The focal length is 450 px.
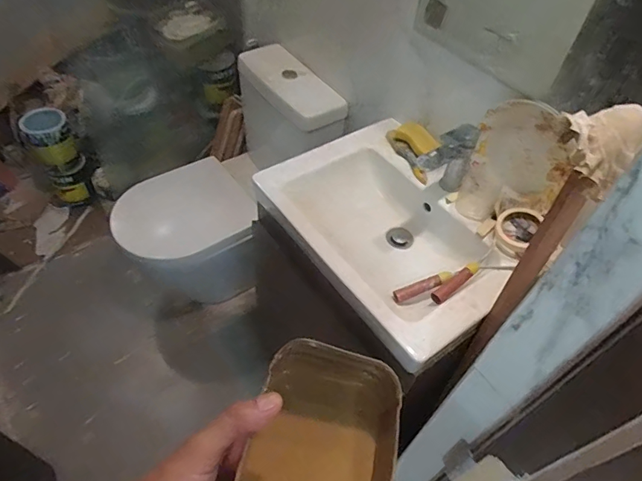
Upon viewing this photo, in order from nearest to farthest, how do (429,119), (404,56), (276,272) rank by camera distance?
1. (404,56)
2. (429,119)
3. (276,272)

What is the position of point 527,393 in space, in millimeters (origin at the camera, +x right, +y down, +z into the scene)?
(170, 126, 372)

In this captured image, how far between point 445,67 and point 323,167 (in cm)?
41.9

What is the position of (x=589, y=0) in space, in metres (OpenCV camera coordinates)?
(1.302, -1.165, 2.202)

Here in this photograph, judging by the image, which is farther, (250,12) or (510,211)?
(250,12)

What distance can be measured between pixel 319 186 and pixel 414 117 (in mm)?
364

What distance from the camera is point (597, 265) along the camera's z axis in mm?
272

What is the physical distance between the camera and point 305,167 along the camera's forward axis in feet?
3.576

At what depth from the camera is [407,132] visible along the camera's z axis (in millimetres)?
1122

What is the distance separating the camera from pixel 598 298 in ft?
0.919

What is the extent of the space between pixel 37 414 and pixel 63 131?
1229 millimetres

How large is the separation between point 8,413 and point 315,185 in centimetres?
142.6

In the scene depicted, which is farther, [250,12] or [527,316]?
[250,12]

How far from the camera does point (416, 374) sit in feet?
2.700

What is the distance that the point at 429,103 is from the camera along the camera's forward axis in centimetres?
122.3

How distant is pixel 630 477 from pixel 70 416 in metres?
1.823

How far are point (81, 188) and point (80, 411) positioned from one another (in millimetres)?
1135

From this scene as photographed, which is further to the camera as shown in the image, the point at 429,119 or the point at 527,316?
the point at 429,119

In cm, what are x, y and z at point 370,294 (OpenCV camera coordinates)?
(9.4, 10.4, 87.1)

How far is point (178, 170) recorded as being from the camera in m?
1.712

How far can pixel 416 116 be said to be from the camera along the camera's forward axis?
4.043 feet

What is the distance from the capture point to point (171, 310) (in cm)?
175.1

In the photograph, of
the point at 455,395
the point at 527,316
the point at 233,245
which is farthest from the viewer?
the point at 233,245
